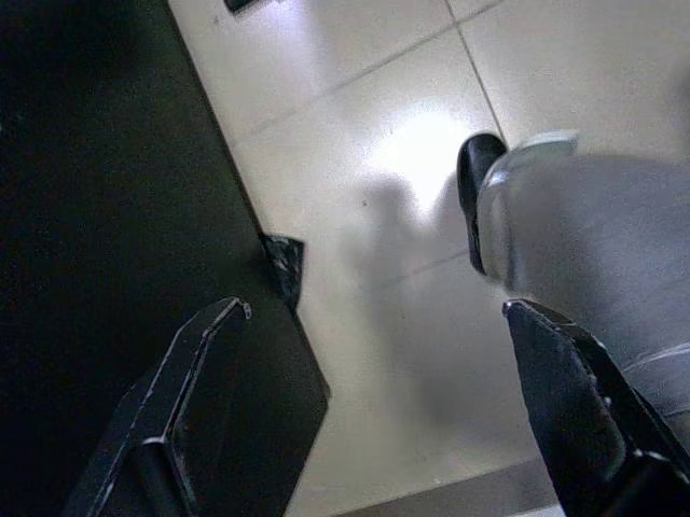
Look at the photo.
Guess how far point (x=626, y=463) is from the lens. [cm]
6.6 centimetres
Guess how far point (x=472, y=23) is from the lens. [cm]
59.0 centimetres
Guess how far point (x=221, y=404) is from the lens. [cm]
8.8 centimetres
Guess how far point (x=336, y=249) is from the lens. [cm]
68.2 centimetres
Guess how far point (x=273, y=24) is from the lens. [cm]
62.7 centimetres
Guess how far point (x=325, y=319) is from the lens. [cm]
70.1 centimetres
